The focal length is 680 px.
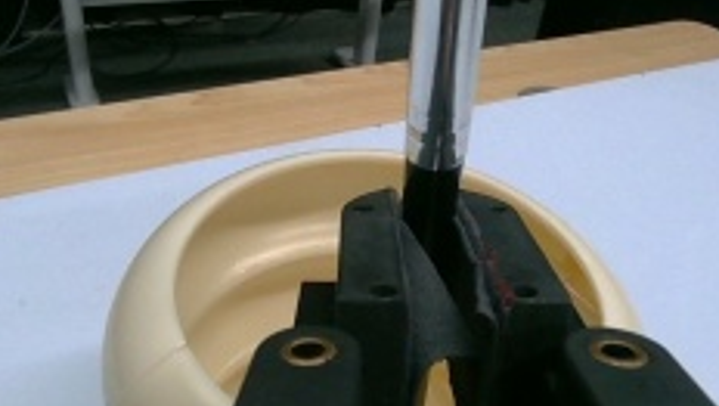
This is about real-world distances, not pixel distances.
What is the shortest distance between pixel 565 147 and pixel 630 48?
0.215 metres

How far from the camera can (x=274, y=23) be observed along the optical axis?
215.8 cm

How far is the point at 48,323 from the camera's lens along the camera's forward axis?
0.756 ft

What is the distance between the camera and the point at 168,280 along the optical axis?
0.117m

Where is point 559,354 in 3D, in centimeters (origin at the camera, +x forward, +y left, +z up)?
(7.6, -2.3, -1.7)

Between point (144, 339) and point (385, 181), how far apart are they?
0.224 feet

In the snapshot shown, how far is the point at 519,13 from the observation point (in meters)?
2.528

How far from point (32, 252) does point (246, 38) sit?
188.0 centimetres

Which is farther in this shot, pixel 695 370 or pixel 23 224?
pixel 23 224

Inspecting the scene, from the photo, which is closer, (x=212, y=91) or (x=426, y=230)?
(x=426, y=230)

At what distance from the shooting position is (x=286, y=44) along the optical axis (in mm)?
2048

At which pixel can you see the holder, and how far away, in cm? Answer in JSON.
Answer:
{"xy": [212, 264], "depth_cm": 13.9}

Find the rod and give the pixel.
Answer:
(450,17)

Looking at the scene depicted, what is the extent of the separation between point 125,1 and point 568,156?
1440 mm

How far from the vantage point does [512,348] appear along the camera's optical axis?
0.078 m

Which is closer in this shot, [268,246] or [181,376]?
[181,376]

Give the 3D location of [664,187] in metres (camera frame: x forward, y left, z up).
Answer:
(0.346, -0.157, 0.008)

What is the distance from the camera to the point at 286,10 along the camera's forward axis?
2.132 m

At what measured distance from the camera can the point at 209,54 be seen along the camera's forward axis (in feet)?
6.349
